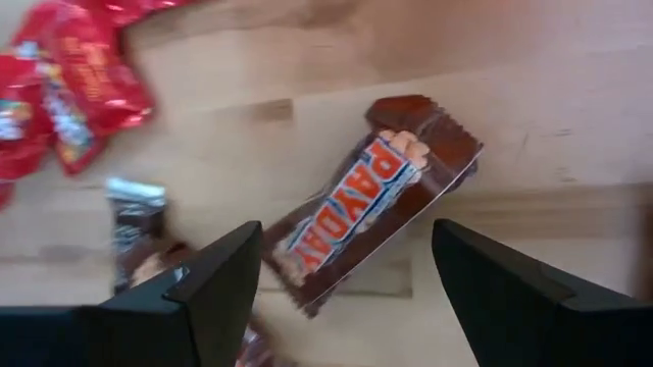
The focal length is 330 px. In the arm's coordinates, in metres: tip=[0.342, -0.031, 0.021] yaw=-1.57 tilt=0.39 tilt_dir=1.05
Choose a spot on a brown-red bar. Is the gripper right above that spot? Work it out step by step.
Brown-red bar: pixel (367, 208)
Going straight down, the gripper lands at: (359, 234)
Error right in the picture ≈ 0.002 m
Error up in the picture ≈ 0.010 m
Picture right, in the arm's axes = (cos(yaw), sin(yaw)) = (cos(-1.57), sin(-1.57)) = (0.001, -1.000)
Picture up, in the arm's axes = (-sin(yaw), cos(yaw)) = (1.000, 0.001)
Move = error right × picture right + error up × picture up = 0.002 × (0.001, -1.000) + 0.010 × (1.000, 0.001) = (0.010, -0.002) m
Goal = tip + move = (0.342, -0.031) + (0.010, -0.002) = (0.352, -0.033) m
Length of the move = √(0.010² + (-0.002)²) = 0.010 m
Lined up (within 0.02 m)? 0.010 < 0.02, so yes
